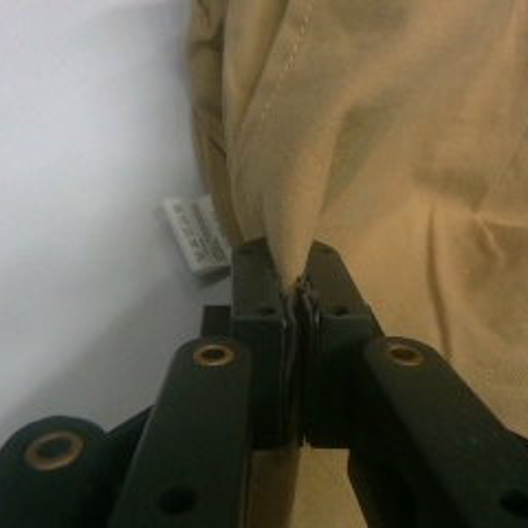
Given the tan cloth and the white label, return the one farther from the camera.
The tan cloth lies farther out.
Let me check the distance from the white label @ (196, 234) to the tan cloth @ (482, 166). No need to be exact.
approx 5in
